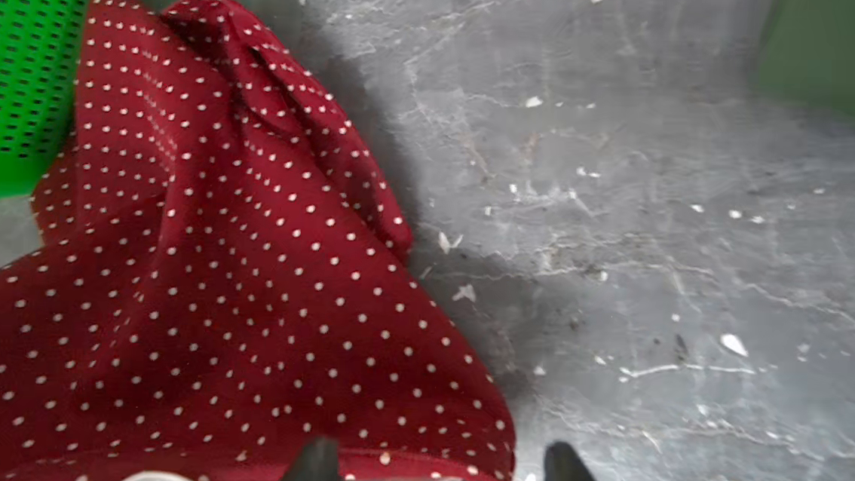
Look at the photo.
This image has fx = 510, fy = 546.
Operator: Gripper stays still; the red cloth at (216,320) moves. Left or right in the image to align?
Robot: right
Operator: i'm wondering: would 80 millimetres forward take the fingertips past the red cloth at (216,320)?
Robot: no
